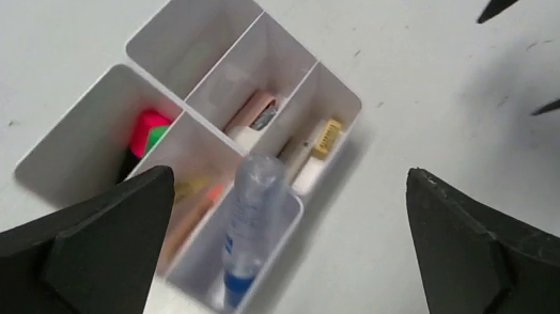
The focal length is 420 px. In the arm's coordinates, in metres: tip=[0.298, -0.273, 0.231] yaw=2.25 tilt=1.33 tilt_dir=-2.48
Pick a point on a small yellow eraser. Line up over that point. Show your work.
Small yellow eraser: at (333, 126)
Where the gripper would land: (282, 251)
Offset right in the image ≈ 0.042 m
Offset up in the image ≈ 0.114 m
Image right, in the arm's axes = (cos(yaw), sin(yaw)) = (cos(2.25), sin(2.25)) = (-0.628, 0.778)
Image up, in the arm's axes = (-sin(yaw), cos(yaw)) = (-0.778, -0.628)
Move = offset right × image right + offset up × image up = 0.042 × (-0.628, 0.778) + 0.114 × (-0.778, -0.628) = (-0.115, -0.039) m
Goal = tip + move = (0.298, -0.273) + (-0.115, -0.039) = (0.183, -0.312) m
Distance to move = √((-0.115)² + (-0.039)²) = 0.121 m
Lined up to begin with (within 0.02 m)? 0.121 ≥ 0.02, so no
